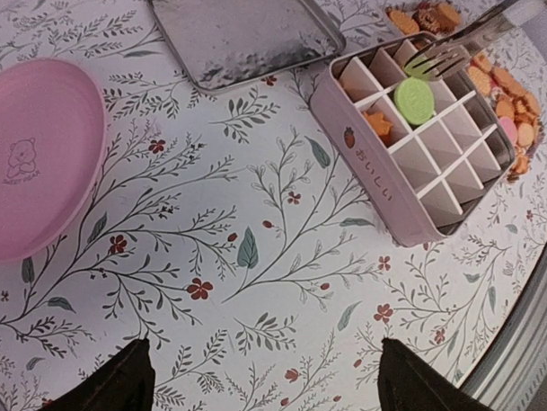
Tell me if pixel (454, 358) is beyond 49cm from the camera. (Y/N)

N.

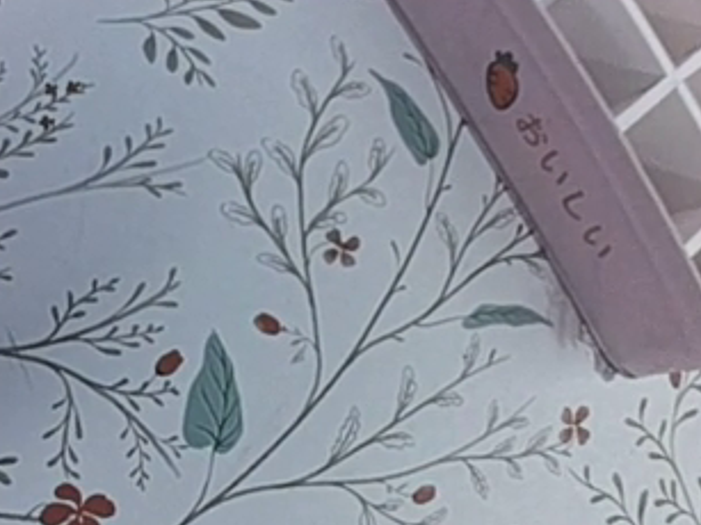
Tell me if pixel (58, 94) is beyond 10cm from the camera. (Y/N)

Y.

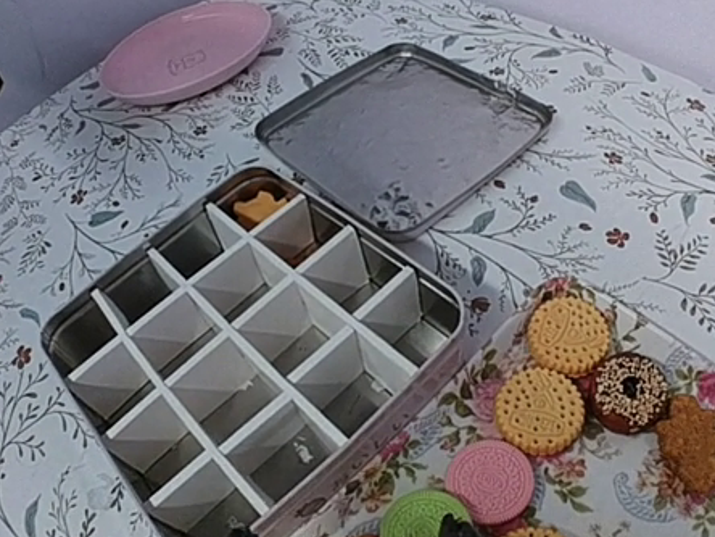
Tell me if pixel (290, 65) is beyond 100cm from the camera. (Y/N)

N.

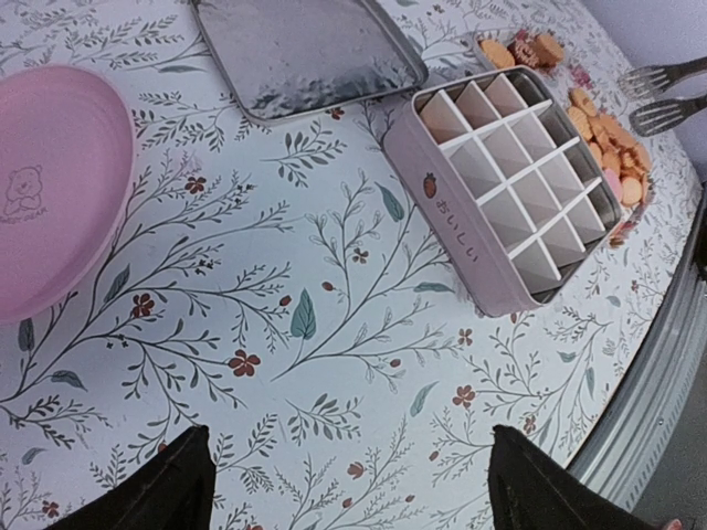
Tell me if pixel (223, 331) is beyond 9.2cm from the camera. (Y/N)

Y.

